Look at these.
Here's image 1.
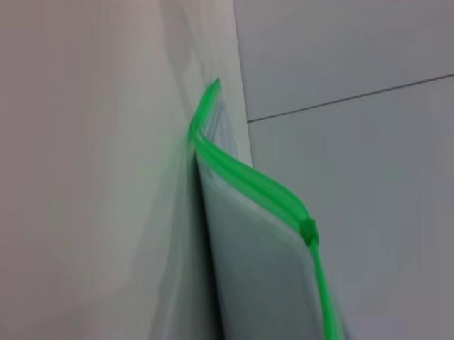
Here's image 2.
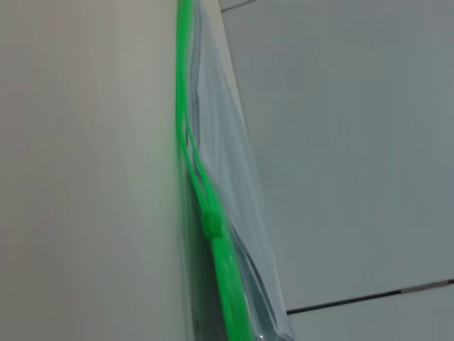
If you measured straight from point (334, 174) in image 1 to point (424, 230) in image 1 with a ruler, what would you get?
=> Straight line: 4.4 in.
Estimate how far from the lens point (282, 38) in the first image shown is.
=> Maybe 22.6 in.
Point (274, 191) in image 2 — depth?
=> Its depth is about 18.3 in.
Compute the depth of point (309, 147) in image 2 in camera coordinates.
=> Around 18.5 in.
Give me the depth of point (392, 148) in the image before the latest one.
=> I'd estimate 19.7 in.
